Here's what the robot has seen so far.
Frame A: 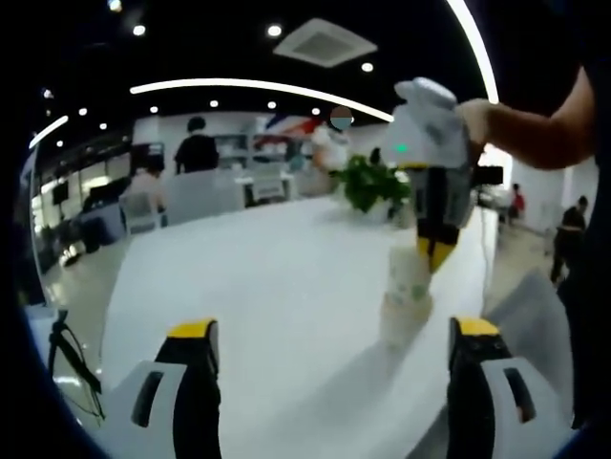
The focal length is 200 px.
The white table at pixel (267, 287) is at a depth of 45.0 centimetres.
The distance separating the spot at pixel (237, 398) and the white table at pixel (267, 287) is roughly 28.1 centimetres.
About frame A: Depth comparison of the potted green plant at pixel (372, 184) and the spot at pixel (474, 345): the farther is the potted green plant at pixel (372, 184).
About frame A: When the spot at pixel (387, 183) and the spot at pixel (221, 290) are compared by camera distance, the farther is the spot at pixel (387, 183).
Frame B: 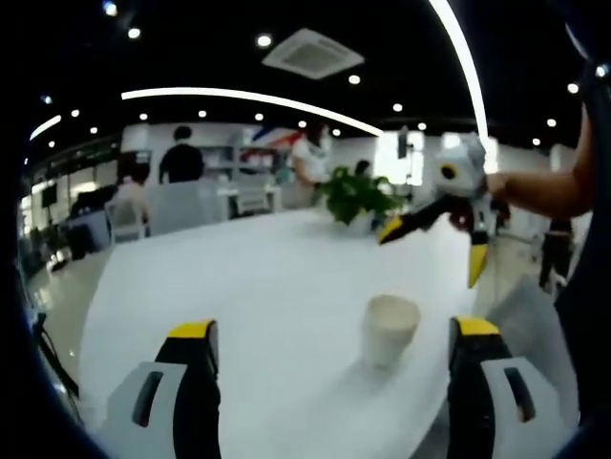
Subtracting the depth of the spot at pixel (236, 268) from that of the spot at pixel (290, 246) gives 20.7 centimetres.
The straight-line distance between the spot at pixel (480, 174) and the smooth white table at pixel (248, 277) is 55.1 centimetres.
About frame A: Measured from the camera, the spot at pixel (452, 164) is 13.7 centimetres away.
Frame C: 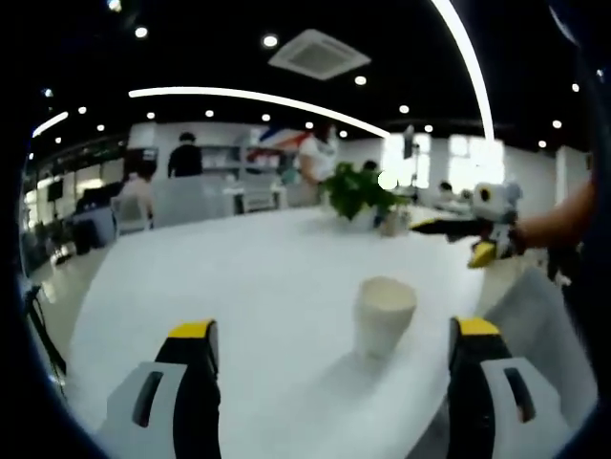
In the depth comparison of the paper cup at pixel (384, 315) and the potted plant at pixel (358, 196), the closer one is the paper cup.
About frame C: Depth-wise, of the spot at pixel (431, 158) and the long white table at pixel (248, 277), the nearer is the long white table at pixel (248, 277).
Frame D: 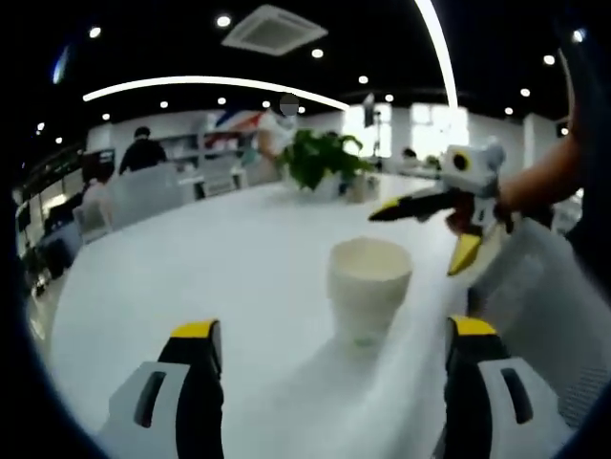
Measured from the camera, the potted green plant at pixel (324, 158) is 73.0 centimetres away.
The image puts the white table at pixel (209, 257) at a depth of 39.4 centimetres.
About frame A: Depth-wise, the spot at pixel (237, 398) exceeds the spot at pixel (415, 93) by 7.5 centimetres.
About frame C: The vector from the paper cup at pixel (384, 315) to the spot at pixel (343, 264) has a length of 37.4 centimetres.
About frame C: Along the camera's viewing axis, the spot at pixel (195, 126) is 372.0 centimetres out.
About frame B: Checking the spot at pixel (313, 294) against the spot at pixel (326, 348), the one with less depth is the spot at pixel (326, 348).
